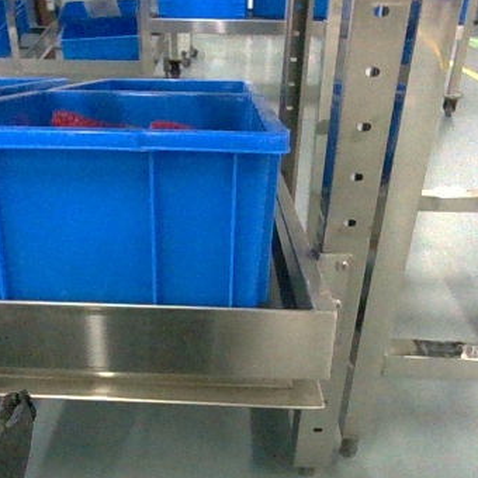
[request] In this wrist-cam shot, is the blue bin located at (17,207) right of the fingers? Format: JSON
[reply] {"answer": false}
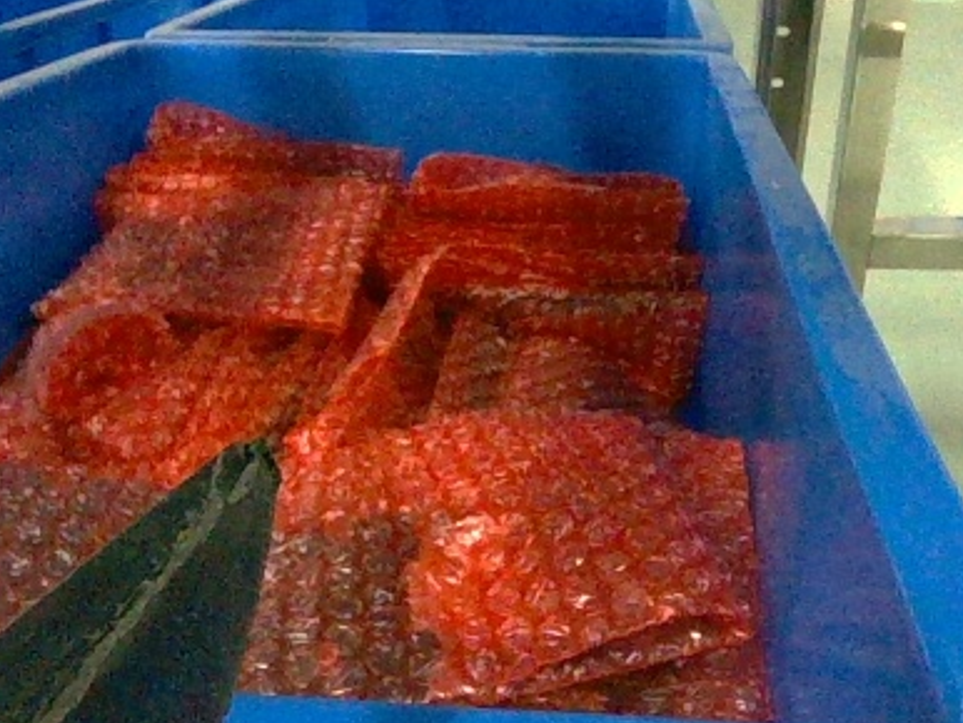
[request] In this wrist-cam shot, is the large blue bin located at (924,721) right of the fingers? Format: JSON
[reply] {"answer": true}
